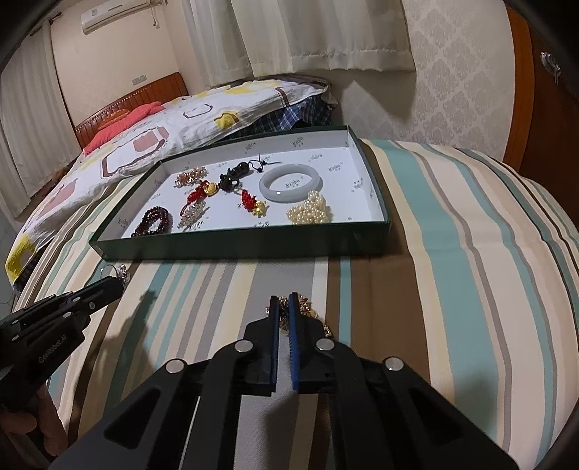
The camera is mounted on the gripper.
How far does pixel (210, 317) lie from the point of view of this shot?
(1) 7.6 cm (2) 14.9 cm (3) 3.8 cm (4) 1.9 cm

2

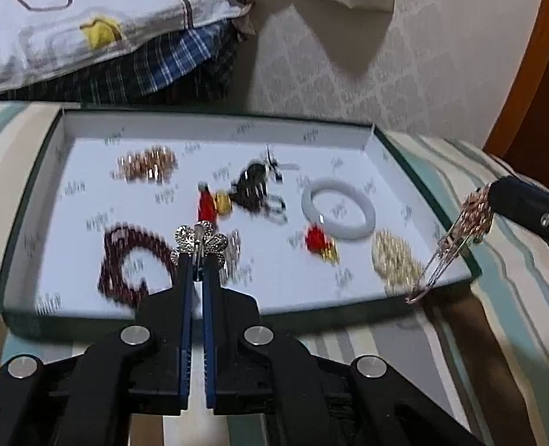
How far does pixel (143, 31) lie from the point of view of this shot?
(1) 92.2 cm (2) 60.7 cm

2

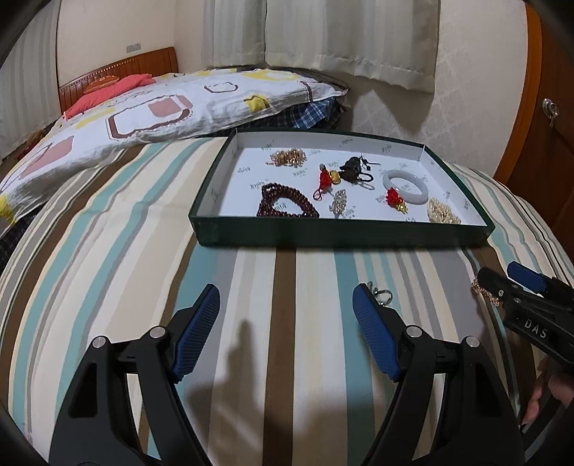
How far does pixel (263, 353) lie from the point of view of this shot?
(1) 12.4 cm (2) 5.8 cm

1

